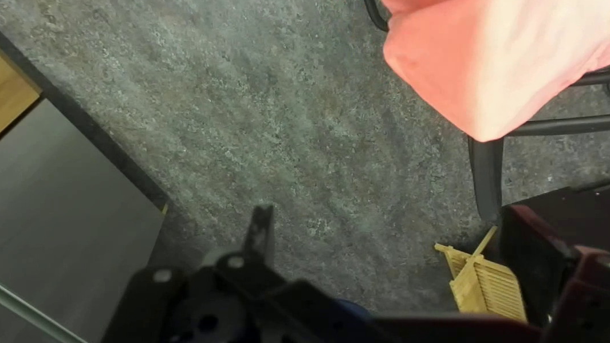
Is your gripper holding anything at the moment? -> No, I can't see anything held in my gripper.
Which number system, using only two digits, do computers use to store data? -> Binary
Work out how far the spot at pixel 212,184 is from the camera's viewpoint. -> 5.9 feet
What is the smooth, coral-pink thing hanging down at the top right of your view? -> A piece of cloth
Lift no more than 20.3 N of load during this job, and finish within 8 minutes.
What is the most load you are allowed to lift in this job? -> I may lift no more than 20.3 N of load.
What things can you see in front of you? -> I can see a mottled grey floor, a coral-coloured cloth, black chair legs, a yellow woven-looking item, a grey panel and part of my black gripper.
